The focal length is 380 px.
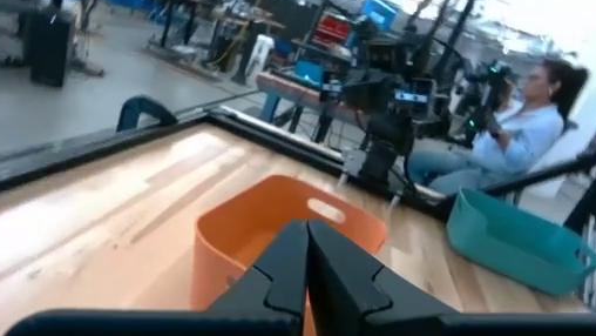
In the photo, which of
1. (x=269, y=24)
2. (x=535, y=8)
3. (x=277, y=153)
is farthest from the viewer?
(x=269, y=24)

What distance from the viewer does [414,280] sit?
49.6 centimetres

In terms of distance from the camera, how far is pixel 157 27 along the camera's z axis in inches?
206.38

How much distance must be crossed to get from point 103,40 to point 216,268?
5.512 meters

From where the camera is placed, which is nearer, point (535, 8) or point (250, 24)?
point (535, 8)

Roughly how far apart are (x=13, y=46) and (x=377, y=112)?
4.029m

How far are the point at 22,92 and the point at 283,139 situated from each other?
2.922 meters

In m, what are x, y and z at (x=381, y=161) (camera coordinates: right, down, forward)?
(0.160, -0.012, 0.744)

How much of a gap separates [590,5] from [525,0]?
0.623m

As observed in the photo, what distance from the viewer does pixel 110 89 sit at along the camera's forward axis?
11.577ft

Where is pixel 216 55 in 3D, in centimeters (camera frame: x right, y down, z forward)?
(-114.9, -157.2, 527.6)

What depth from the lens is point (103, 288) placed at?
29.9cm

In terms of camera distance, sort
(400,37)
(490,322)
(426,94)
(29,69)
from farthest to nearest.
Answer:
(29,69)
(400,37)
(426,94)
(490,322)

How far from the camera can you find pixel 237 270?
26.2 centimetres

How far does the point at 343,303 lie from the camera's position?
0.069 metres

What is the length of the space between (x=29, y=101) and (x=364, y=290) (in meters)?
3.345

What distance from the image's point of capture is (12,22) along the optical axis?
3.228 meters

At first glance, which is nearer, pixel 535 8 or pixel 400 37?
pixel 400 37

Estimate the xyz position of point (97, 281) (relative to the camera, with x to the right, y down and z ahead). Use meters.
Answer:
(-0.166, 0.094, 0.303)

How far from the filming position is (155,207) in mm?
434

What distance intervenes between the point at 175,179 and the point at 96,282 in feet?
0.750

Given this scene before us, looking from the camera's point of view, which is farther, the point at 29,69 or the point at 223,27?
the point at 223,27

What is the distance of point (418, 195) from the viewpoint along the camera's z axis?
752 mm
